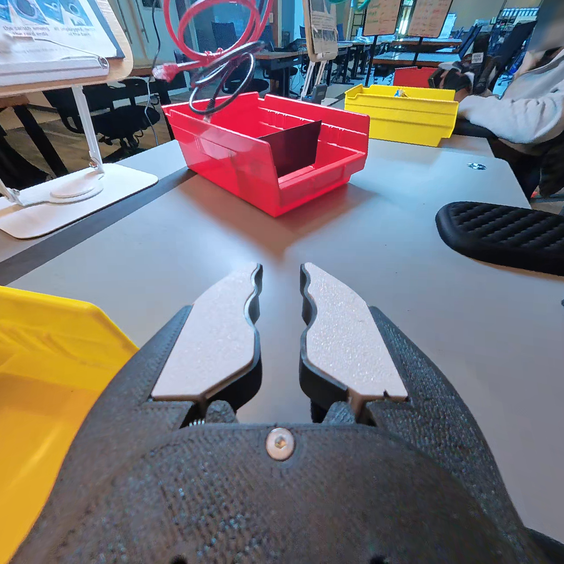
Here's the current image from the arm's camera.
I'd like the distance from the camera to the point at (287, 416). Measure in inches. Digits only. 6.7
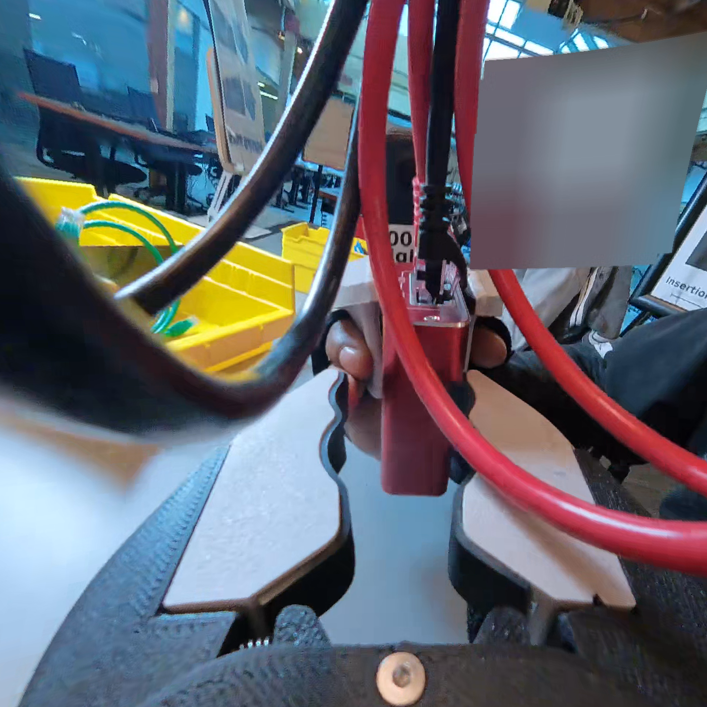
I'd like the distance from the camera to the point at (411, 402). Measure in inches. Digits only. 4.9
